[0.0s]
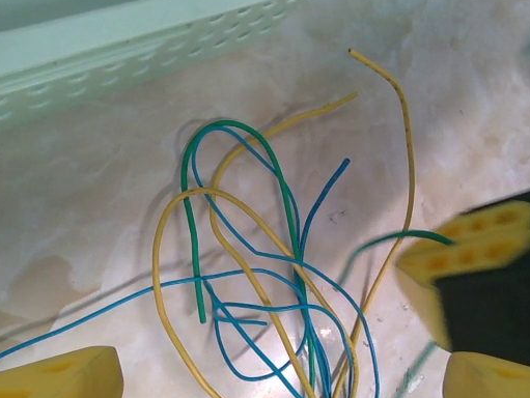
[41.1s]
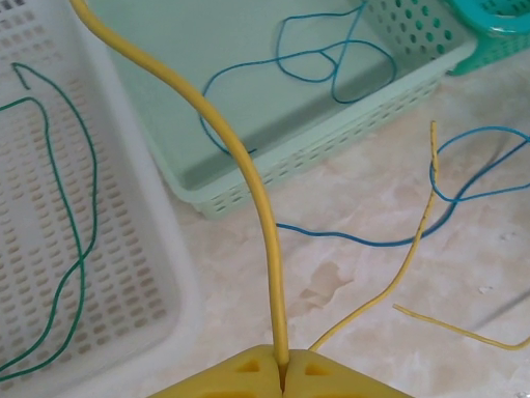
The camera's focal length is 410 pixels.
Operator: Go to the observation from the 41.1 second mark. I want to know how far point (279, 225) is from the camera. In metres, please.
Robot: Point (279, 225) sits about 0.345 m away.
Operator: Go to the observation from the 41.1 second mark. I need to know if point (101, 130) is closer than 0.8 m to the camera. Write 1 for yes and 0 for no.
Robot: 1
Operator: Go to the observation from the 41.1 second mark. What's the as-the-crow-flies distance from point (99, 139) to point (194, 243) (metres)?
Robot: It comes to 0.136 m.
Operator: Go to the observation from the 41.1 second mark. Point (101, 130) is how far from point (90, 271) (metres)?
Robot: About 0.132 m.
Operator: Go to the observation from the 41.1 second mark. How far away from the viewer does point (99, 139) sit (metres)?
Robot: It's 0.384 m away.
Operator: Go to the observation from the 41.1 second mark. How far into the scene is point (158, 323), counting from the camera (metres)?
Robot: 0.323 m, roughly.
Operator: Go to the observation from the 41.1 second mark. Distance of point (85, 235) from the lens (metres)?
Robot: Roughly 0.352 m from the viewpoint.
